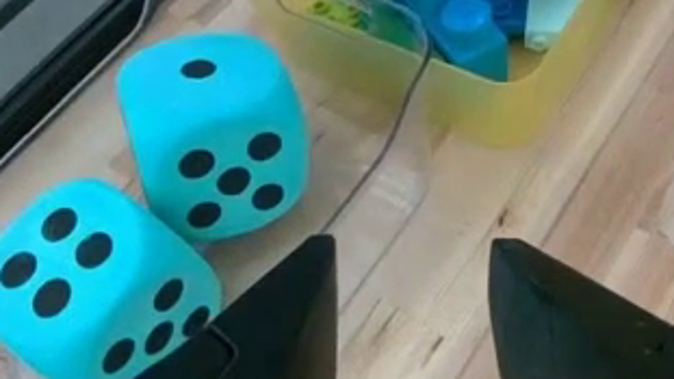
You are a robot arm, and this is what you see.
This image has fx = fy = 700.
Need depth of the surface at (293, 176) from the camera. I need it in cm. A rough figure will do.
Relative to the camera, the surface at (293, 176) sits at a depth of 36 centimeters.
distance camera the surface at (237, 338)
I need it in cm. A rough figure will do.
Relative to the camera, the surface at (237, 338) sits at a depth of 7 centimeters.
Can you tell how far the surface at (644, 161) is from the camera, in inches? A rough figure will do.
Seen from the camera, the surface at (644, 161) lies at a depth of 14 inches.
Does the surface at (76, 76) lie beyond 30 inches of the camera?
no
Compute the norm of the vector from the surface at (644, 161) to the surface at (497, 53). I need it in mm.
The surface at (644, 161) and the surface at (497, 53) are 97 millimeters apart.
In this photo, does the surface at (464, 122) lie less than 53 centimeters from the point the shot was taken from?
yes
